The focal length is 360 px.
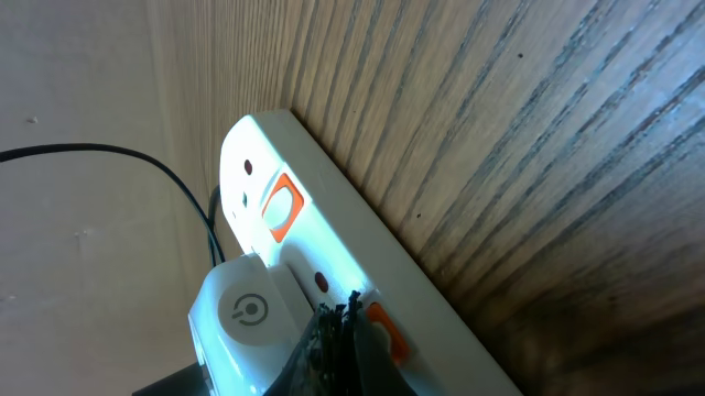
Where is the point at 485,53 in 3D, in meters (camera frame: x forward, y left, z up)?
(0.076, -0.029, 0.031)

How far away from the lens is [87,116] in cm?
36.8

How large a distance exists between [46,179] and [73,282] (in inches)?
8.78

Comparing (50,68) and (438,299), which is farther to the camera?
(50,68)

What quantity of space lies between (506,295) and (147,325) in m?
0.852

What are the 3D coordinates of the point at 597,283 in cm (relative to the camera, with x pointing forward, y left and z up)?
(6.9, -4.8, -1.7)

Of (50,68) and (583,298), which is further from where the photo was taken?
(50,68)

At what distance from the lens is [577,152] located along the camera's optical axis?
2.60 inches

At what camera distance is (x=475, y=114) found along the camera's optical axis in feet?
0.267

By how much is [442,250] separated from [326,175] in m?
0.048

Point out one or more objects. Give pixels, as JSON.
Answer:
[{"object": "red switch", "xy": [379, 328]}]

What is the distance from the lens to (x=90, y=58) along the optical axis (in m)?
0.331

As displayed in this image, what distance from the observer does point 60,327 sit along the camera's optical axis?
60.6 cm

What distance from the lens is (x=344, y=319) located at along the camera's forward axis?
3.35 inches

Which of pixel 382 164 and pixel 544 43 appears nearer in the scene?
pixel 544 43

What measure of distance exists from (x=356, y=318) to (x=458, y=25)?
0.232ft

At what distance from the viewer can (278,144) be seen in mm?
131

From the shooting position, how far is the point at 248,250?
159 millimetres
